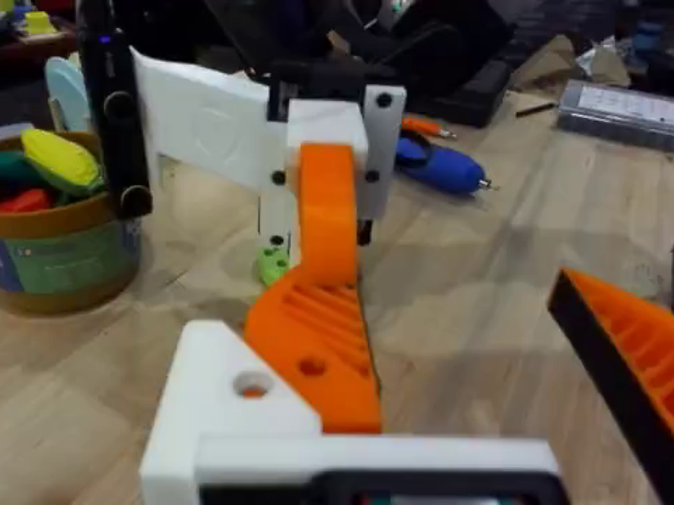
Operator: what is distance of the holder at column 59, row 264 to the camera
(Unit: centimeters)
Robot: around 36.7 cm
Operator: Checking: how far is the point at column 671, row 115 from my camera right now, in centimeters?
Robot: around 78.6 cm
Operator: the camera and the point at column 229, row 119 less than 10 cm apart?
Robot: no
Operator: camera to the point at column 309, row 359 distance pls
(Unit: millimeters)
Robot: around 150 mm
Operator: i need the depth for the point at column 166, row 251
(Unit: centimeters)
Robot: around 46.8 cm
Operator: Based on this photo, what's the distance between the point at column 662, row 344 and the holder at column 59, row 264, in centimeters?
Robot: around 36.9 cm
